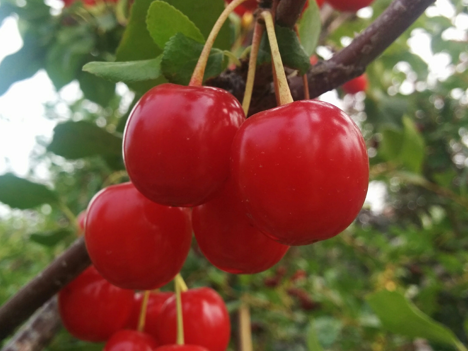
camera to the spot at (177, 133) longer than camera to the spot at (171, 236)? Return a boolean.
false
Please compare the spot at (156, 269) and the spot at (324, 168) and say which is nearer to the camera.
the spot at (324, 168)
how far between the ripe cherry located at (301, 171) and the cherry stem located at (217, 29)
3.0 centimetres
